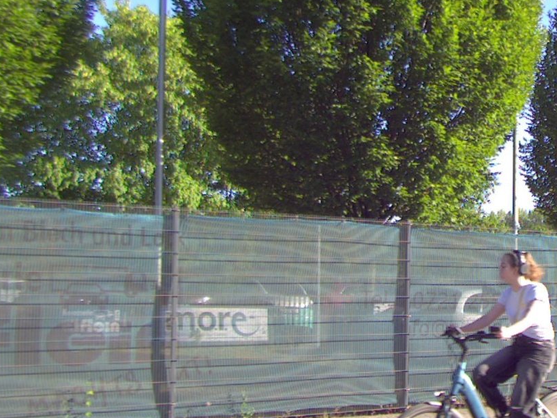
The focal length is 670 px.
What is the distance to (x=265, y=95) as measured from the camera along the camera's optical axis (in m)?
7.34

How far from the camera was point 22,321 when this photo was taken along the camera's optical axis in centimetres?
659

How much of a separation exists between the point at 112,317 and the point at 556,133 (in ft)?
22.5

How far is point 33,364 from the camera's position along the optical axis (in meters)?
6.53

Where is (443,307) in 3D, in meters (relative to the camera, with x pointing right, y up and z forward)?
(1.92, -1.10, 7.62)

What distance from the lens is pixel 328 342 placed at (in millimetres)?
7225

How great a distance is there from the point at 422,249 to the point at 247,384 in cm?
241

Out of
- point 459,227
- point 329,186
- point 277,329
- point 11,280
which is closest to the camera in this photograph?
point 11,280

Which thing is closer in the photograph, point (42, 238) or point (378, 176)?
point (42, 238)

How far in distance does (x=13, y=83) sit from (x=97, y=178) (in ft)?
99.3

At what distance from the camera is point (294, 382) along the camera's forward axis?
7133 mm

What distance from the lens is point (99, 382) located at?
6633mm

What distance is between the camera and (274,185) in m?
8.46

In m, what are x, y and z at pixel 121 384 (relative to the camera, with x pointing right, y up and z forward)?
(-1.45, -1.62, 6.73)

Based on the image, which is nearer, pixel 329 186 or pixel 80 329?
pixel 80 329

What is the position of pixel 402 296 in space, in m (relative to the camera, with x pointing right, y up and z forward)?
(1.40, -0.94, 7.47)

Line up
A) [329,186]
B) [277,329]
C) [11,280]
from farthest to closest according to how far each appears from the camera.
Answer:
[329,186] > [277,329] > [11,280]

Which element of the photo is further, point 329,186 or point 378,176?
point 329,186

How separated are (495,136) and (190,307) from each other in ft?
14.1

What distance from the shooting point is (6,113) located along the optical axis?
800cm

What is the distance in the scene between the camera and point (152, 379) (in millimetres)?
6786

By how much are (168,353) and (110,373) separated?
21.1 inches

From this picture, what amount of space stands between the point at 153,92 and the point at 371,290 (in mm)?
3173
